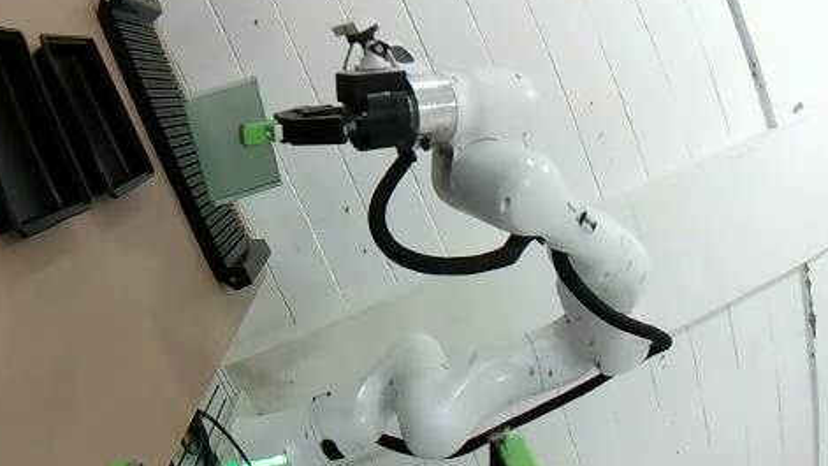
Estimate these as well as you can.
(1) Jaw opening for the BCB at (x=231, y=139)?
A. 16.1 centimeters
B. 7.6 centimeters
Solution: B. 7.6 centimeters
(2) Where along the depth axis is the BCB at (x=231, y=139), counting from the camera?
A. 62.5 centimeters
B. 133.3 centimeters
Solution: A. 62.5 centimeters
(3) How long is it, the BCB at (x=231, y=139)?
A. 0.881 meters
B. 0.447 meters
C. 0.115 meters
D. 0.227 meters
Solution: C. 0.115 meters
